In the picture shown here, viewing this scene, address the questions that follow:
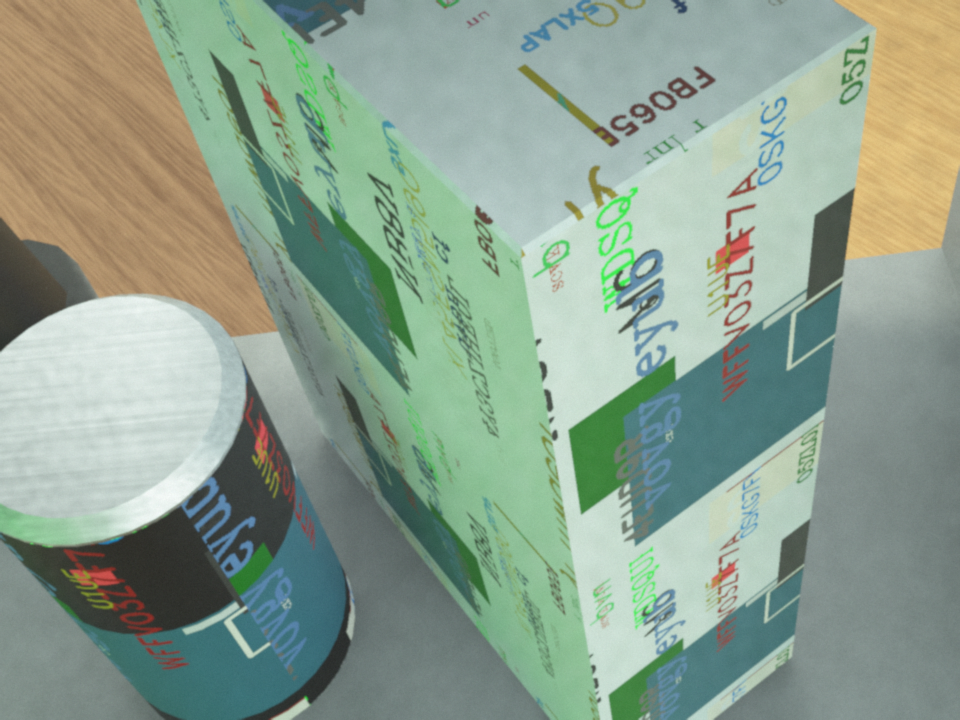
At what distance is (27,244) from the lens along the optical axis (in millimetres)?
731

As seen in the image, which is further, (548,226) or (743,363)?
(743,363)

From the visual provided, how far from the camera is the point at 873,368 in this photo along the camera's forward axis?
0.41 m

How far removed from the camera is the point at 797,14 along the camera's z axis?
186 millimetres

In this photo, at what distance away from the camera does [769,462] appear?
26.0cm

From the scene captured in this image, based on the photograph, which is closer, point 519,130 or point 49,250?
point 519,130

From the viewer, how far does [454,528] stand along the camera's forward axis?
317 mm

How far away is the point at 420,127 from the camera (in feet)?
0.60

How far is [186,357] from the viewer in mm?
291

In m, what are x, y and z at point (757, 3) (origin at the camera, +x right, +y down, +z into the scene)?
(0.040, -0.051, 0.188)

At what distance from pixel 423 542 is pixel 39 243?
0.45 metres

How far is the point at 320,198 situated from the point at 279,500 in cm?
9.4

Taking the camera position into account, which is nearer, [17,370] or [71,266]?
[17,370]

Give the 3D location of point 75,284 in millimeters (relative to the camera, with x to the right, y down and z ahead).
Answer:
(-223, -42, 725)

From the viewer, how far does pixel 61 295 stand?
2.299ft

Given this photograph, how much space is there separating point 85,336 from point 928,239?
188.8 centimetres

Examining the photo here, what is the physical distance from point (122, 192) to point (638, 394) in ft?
2.65
